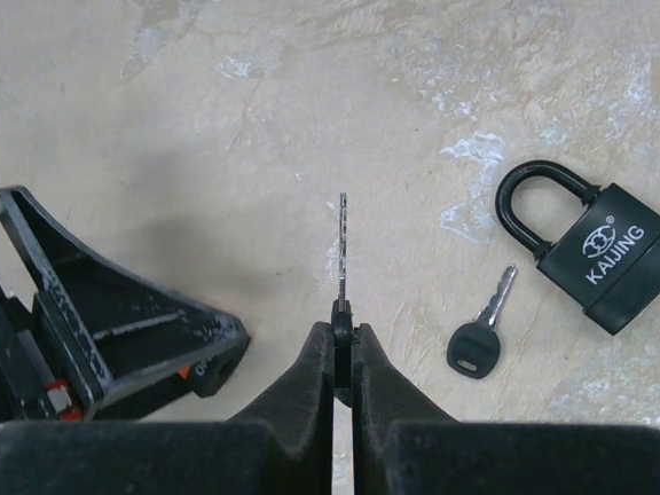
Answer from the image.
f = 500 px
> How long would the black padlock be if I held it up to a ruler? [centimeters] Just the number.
8.5
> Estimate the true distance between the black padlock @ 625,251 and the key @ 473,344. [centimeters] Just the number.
8.6
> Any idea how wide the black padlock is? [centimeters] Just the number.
5.1
